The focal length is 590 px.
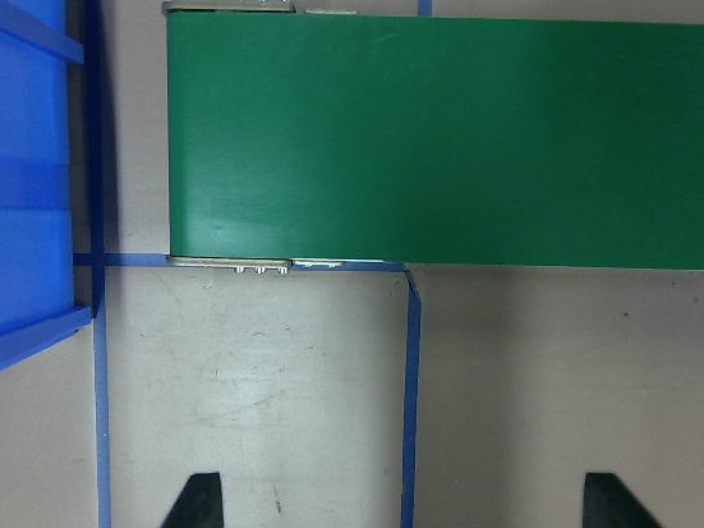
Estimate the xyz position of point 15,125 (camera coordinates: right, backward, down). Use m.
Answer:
(-0.206, -0.368, -0.085)

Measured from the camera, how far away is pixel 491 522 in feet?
1.534

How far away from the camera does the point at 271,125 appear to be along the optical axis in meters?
0.373

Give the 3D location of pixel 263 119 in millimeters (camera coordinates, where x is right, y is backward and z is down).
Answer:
(-55, -372, -90)

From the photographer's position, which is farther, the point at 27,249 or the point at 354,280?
the point at 354,280

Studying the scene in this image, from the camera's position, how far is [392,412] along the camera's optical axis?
46.0 cm

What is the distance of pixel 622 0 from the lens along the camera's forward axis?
42.3 centimetres

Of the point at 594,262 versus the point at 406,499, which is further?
the point at 406,499

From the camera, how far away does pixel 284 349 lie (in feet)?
1.498

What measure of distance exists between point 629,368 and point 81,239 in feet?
1.408

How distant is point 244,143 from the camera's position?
37.4 cm

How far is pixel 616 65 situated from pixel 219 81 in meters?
0.246

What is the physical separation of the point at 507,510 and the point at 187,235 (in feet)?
1.066

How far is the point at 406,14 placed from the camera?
42.7 centimetres

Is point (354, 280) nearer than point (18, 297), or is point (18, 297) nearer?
point (18, 297)

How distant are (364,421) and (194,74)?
0.278 meters

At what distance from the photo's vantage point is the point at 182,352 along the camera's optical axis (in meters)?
0.459

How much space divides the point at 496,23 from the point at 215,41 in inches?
6.78

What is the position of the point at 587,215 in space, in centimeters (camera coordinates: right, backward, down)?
(14.9, -37.3, -3.1)

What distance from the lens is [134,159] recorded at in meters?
0.443

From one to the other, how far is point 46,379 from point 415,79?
35.6cm
